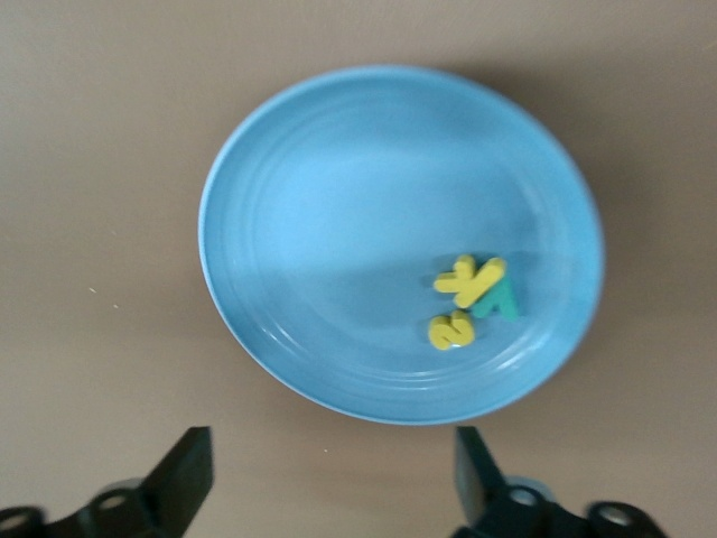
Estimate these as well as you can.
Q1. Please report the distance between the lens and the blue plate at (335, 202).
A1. 222 millimeters

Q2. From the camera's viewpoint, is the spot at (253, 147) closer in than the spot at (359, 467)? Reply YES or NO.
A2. YES

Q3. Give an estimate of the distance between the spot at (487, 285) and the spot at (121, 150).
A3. 208 millimeters

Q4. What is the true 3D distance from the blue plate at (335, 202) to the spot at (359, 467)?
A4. 216 millimeters

